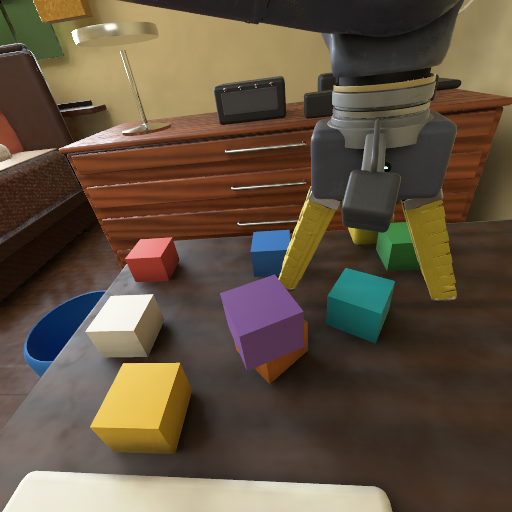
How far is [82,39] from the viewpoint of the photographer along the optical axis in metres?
0.992

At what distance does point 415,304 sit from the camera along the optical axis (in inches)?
12.62

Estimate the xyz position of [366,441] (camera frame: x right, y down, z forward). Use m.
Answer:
(0.085, 0.143, 0.214)

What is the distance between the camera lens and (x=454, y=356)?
263 millimetres

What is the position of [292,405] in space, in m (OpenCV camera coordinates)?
(0.032, 0.130, 0.243)

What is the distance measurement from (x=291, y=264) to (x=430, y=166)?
0.437ft

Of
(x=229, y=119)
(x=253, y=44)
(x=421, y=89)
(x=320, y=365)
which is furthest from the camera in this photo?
(x=253, y=44)

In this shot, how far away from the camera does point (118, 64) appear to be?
2172 millimetres

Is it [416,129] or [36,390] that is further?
[36,390]

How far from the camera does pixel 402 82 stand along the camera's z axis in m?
0.161

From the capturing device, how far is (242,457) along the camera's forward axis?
0.215 meters

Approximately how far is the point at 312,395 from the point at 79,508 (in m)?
0.184

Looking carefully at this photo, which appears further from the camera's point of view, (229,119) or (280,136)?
(229,119)

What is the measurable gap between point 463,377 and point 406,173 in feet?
0.624

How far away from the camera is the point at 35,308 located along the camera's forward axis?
5.067ft

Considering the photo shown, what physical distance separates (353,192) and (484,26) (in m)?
1.905

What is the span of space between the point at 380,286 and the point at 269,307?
136 mm

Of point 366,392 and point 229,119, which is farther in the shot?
point 229,119

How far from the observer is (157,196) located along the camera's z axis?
124.3cm

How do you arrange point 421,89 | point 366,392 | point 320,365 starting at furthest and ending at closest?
point 320,365, point 366,392, point 421,89

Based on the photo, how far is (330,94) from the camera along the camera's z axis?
1001 millimetres

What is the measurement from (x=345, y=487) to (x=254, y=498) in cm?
5.9

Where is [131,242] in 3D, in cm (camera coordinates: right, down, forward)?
(-63.3, -6.9, 141.8)
